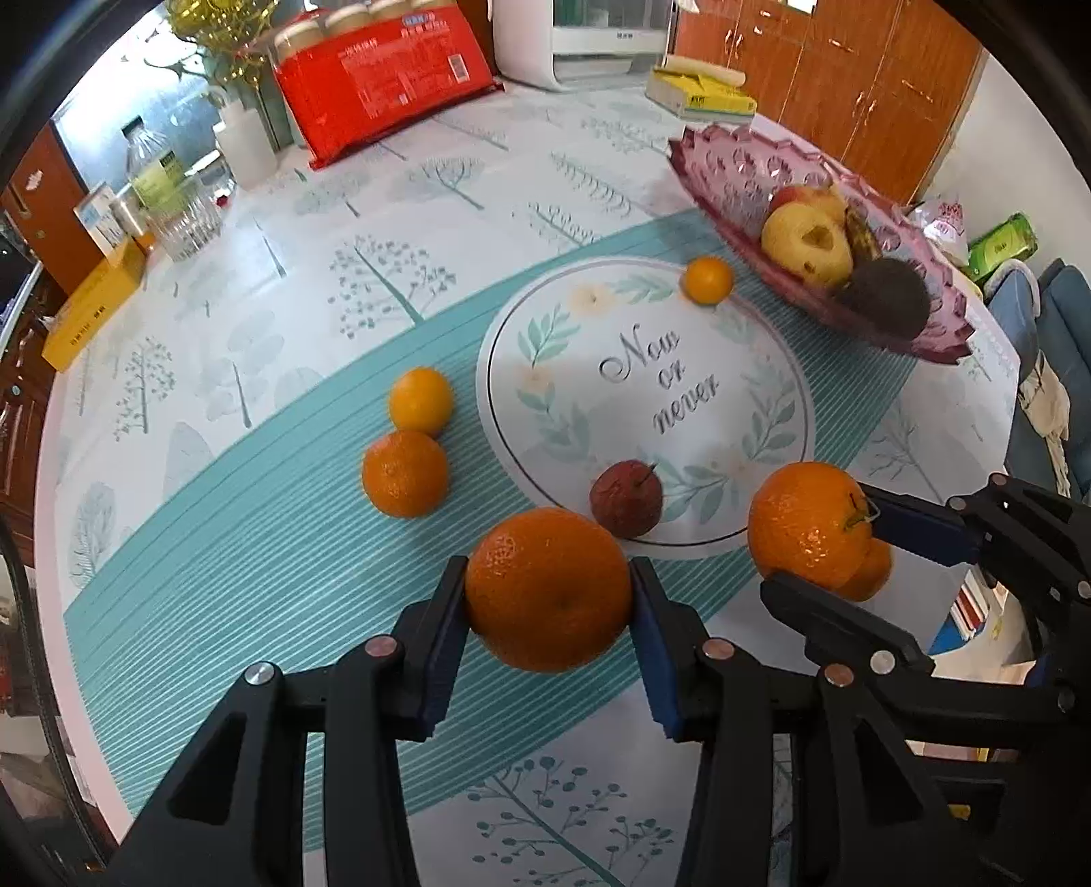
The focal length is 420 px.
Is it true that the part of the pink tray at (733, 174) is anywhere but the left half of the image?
yes
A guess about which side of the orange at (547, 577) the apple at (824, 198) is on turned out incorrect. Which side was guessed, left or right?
left
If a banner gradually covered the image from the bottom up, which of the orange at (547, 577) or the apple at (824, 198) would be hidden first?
the orange
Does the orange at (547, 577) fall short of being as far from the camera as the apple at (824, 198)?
yes
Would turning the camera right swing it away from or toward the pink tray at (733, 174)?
toward
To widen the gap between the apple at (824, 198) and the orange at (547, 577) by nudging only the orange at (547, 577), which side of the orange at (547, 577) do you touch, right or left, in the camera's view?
right
